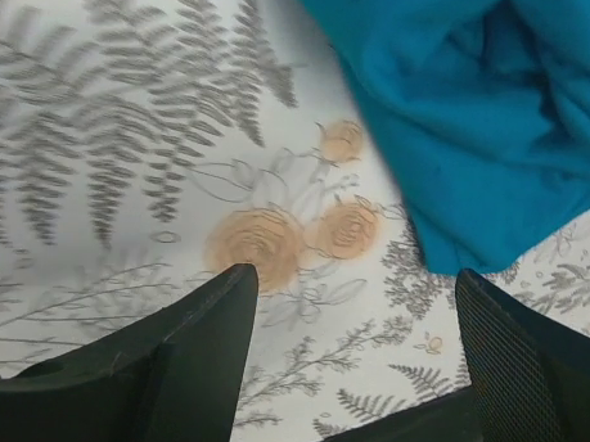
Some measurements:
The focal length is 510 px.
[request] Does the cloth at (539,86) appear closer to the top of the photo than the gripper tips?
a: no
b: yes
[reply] b
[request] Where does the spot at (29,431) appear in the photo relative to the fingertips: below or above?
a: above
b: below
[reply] b
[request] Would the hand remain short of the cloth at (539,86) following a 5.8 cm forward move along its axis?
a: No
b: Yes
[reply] b
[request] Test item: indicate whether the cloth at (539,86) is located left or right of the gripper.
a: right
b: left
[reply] a
